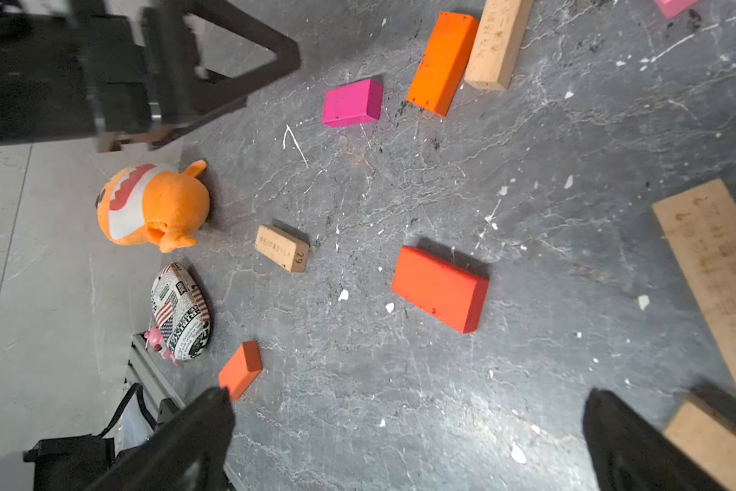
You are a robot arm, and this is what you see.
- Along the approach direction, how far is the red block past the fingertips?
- 109 millimetres from the fingertips.
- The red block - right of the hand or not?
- Yes
